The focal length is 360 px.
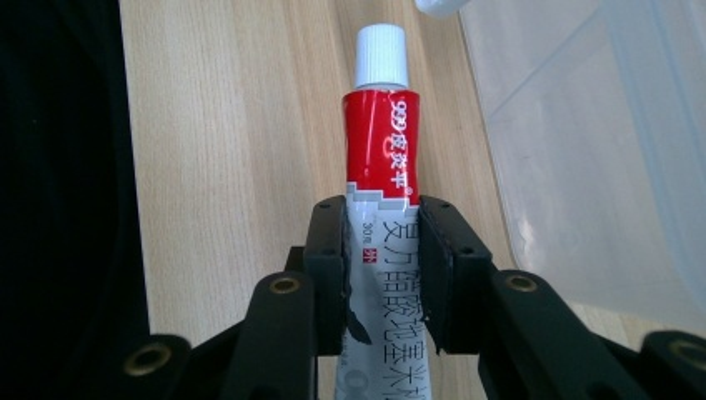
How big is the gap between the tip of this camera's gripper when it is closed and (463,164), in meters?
0.09

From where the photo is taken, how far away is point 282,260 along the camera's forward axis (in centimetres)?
16.8

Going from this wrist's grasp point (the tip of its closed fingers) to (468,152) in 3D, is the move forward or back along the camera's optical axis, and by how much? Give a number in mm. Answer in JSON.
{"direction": "forward", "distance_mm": 68}

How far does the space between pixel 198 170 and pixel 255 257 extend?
0.05 metres

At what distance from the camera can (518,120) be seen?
0.18 meters

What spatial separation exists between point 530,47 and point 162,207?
18.6cm

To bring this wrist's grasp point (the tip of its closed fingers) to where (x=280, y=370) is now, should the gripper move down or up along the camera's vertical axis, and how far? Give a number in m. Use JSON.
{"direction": "down", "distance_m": 0.017}

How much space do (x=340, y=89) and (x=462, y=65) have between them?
65 mm

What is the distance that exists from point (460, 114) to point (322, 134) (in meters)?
0.07

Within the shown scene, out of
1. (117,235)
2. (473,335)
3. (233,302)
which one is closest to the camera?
(473,335)

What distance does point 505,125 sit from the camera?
0.18m

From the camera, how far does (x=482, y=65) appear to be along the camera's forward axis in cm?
18.7

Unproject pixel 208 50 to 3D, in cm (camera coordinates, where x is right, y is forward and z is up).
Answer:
(-7.3, 18.3, 7.6)

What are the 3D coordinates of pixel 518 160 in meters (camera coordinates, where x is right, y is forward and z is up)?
(0.082, 0.178, 0.019)

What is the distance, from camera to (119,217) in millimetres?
186

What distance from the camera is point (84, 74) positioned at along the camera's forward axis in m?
0.19

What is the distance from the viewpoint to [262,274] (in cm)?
16.7

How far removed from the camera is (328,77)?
184mm

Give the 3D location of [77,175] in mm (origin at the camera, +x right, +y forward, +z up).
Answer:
(-143, 187, 13)

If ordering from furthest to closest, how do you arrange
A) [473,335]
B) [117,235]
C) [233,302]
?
[117,235] > [233,302] > [473,335]

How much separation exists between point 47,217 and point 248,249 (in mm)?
112

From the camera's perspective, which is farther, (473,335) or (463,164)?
(463,164)

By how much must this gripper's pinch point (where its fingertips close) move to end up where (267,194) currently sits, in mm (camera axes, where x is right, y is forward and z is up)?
(-49, 60, 9)

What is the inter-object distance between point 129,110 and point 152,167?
3.3 cm

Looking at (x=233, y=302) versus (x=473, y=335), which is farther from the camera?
(x=233, y=302)

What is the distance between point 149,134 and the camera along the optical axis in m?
0.17

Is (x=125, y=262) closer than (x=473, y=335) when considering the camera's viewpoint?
No
